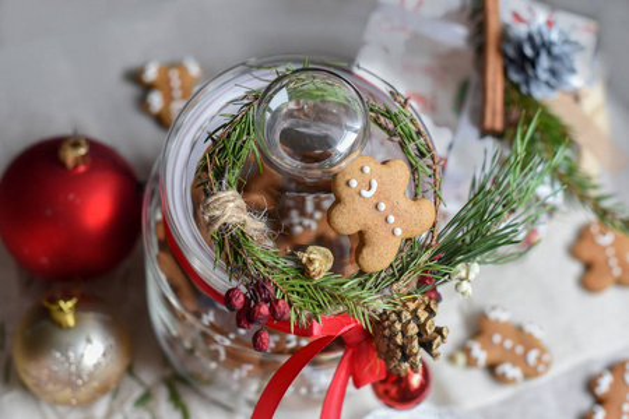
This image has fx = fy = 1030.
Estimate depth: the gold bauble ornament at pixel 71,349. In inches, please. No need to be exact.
Around 24 inches

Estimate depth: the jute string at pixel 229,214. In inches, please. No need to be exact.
Around 18 inches

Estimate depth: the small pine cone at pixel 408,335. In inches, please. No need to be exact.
Around 19 inches

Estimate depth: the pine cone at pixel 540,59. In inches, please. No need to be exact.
Around 26 inches

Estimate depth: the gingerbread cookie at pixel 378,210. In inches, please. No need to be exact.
Around 18 inches

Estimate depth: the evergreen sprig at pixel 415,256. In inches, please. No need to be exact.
Around 19 inches

